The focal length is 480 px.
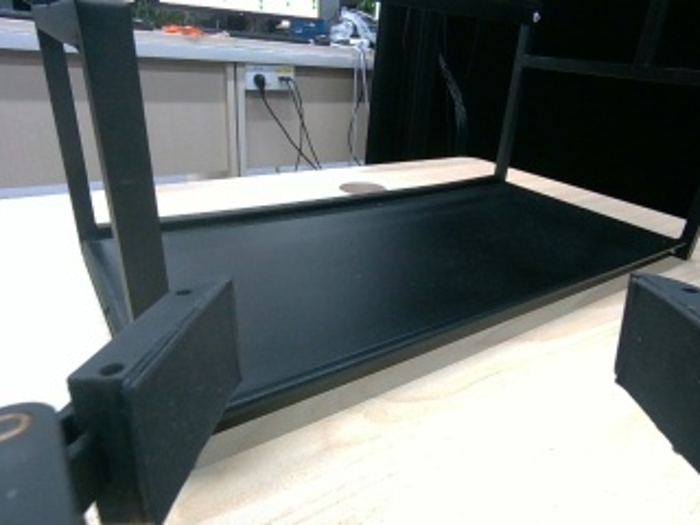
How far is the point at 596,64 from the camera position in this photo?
1.149ft

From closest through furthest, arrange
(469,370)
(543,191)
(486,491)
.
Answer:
(486,491) → (469,370) → (543,191)

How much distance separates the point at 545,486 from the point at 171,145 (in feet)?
4.822

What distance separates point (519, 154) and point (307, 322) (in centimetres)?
106.7

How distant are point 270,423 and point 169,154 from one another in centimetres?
141.7

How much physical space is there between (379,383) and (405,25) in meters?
1.363

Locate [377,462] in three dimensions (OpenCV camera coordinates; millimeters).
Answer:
(9, 65, 155)

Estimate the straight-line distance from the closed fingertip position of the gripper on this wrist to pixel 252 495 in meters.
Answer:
0.084

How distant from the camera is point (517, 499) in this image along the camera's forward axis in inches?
5.66

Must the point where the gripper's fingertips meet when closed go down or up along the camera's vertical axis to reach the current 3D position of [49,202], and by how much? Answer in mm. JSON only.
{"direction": "up", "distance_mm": 51}

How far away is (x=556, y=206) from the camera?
0.415m

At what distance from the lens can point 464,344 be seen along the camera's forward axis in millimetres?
219

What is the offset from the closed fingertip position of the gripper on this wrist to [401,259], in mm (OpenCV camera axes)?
(11, -9, 171)

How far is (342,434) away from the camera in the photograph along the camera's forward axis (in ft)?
0.541

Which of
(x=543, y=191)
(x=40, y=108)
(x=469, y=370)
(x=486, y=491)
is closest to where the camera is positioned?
(x=486, y=491)

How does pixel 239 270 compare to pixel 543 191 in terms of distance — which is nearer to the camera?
pixel 239 270

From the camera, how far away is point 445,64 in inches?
53.74

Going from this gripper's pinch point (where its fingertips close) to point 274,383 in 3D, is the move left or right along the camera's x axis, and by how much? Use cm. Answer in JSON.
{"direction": "left", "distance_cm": 4.7}

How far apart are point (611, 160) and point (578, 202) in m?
0.609

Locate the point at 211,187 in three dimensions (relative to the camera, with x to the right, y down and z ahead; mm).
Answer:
(-120, -66, 425)

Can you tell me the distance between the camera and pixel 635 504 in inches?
5.66

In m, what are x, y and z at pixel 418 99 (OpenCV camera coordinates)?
(0.204, -0.478, 1.376)

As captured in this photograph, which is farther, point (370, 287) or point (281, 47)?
point (281, 47)

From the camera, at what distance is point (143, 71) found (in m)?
1.321

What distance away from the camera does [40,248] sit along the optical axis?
0.293m

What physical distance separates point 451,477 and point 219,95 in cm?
147.9
